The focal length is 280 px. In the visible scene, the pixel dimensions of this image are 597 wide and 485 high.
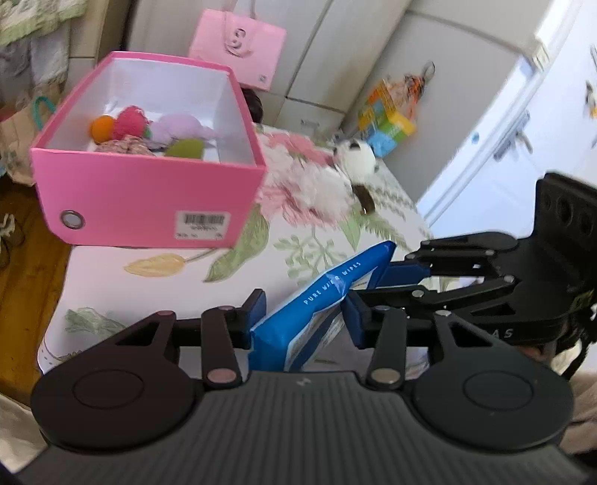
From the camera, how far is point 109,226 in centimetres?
20.6

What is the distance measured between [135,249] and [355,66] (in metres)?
1.222

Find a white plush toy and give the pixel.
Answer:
(331, 179)

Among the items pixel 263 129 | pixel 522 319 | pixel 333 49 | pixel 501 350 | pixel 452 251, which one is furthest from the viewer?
pixel 333 49

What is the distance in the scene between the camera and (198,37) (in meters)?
0.717

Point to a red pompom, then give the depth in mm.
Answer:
[130, 121], 279 mm

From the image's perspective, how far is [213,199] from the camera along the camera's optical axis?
226mm

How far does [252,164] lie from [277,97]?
1012 millimetres

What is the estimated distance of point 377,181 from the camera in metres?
0.566

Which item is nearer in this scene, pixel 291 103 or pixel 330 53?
pixel 330 53

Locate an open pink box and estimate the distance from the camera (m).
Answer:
[149,194], 0.198 m

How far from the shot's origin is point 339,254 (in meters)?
0.362

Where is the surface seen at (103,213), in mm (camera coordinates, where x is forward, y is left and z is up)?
(193, 168, 14)

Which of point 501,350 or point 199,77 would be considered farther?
point 199,77

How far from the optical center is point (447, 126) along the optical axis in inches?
31.29

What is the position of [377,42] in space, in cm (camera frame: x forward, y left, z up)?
(101.8, -34.3, 85.0)

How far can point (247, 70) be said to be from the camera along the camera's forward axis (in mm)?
838

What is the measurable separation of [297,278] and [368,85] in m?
1.190

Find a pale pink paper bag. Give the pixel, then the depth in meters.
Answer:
(238, 49), 0.792 meters

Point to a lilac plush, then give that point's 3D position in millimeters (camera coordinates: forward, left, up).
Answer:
(179,126), at (344, 171, 145)

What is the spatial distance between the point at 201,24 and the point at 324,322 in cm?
99.2

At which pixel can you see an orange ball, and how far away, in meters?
[101,126], 0.278 meters

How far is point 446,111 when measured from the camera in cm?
79.4
